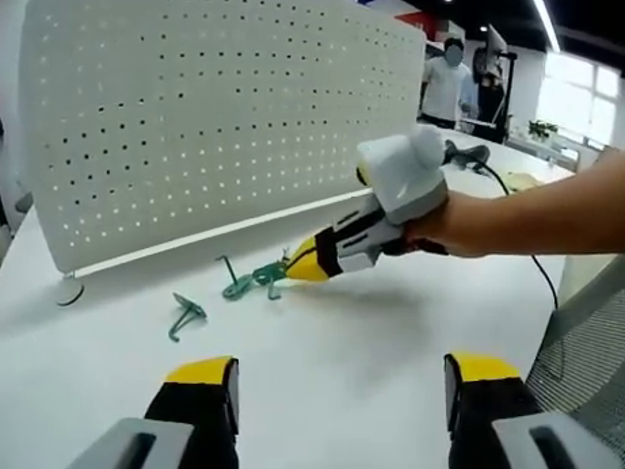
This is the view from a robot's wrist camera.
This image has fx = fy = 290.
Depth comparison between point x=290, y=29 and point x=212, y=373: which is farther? Point x=290, y=29 is more distant.
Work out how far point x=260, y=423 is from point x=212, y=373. My estimate is 125 millimeters.
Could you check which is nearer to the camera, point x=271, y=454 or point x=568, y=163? Point x=271, y=454, by the look of it.
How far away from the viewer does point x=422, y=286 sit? About 331 millimeters.
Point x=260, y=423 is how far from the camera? Looks like 180 millimeters.
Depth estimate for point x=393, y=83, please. 495 millimeters, roughly.
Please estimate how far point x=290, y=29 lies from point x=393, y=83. Close to 255 millimeters.
